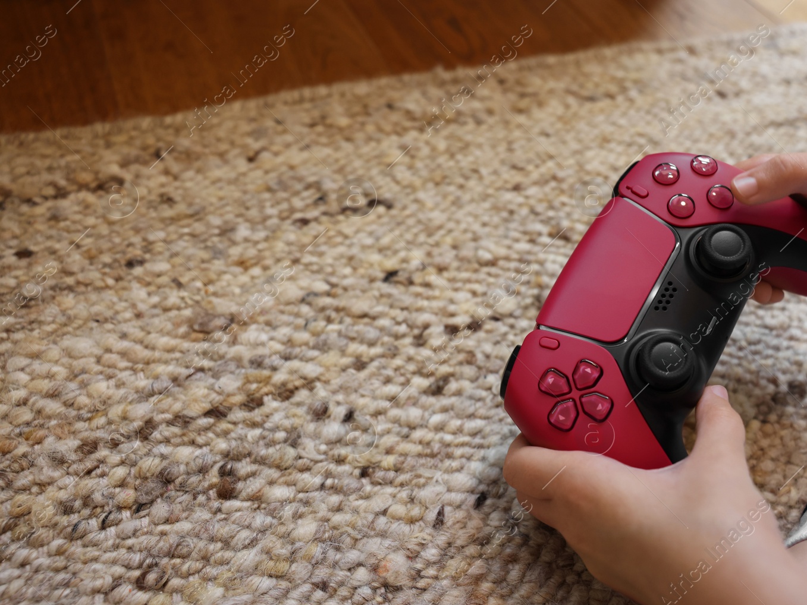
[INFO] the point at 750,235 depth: 13 inches
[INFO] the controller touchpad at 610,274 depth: 12 inches
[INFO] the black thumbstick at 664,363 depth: 12 inches
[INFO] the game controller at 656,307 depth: 12 inches
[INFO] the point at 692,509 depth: 11 inches
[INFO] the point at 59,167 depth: 16 inches
